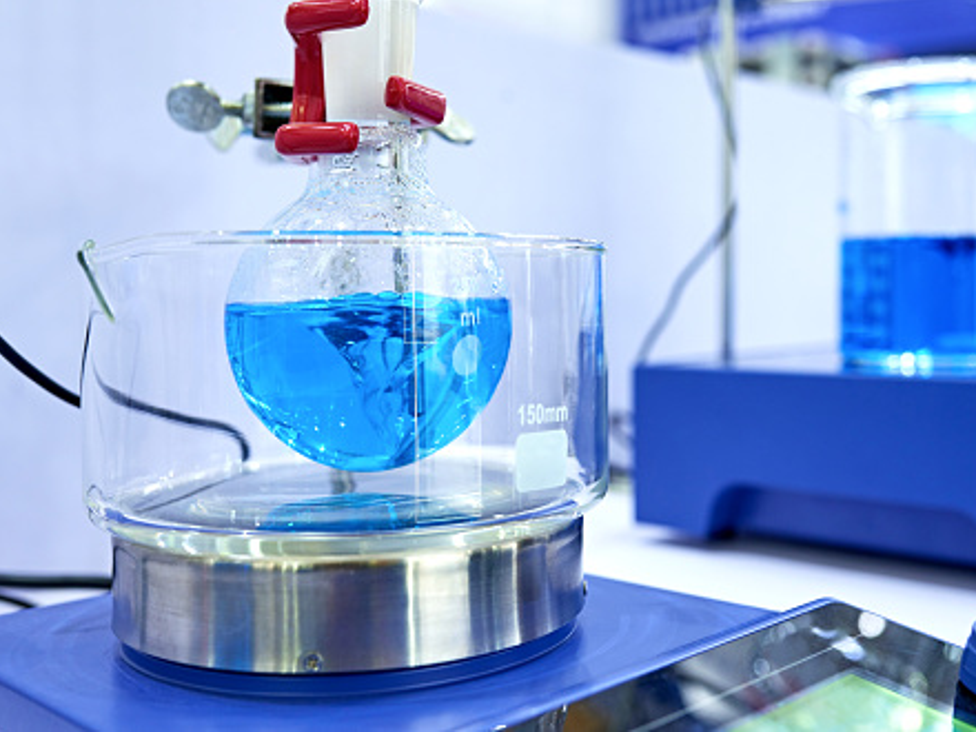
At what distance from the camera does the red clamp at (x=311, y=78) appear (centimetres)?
Approx. 52.1 cm.
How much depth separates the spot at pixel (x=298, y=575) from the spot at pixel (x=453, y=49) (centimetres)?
Approx. 39.6 cm.
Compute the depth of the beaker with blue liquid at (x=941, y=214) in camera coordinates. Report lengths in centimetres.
Approx. 79.0 cm.
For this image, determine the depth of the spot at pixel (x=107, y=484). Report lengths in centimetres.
Approx. 54.7 cm.
